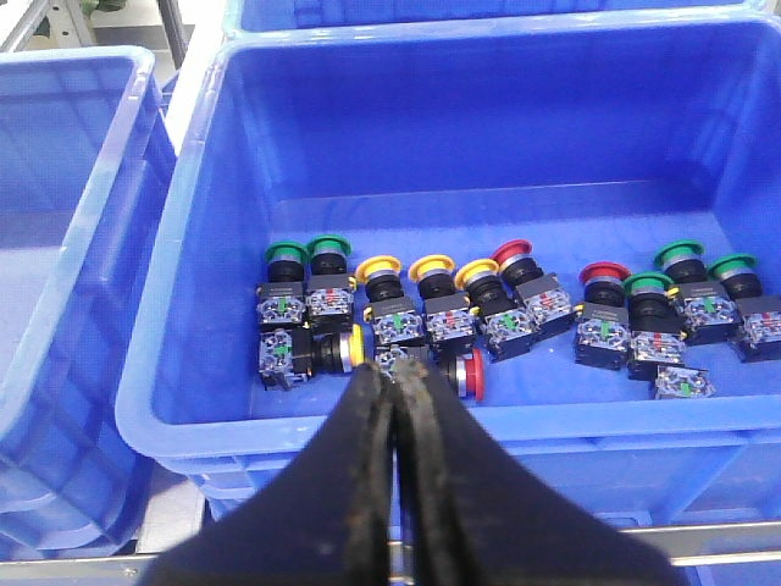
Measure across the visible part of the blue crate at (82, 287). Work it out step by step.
True span ≈ 34.9 cm
Opposite edges: (87, 50), (87, 553)
Span in the image = 553 − 50 = 503 px
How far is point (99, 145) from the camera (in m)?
0.508
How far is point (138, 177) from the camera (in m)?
0.392
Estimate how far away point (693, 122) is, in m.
0.518
